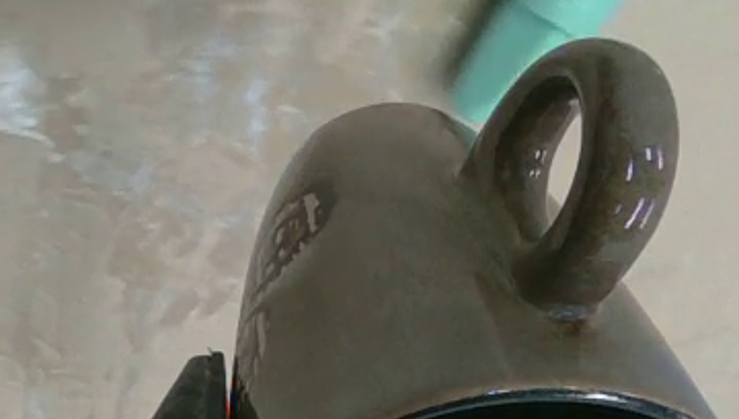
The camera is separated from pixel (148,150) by 0.234 m.
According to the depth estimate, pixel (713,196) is 0.429 m from the camera.
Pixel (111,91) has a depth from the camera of 0.219 m.
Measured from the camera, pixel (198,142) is 0.242 m away.
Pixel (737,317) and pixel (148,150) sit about 0.405 m from each other.
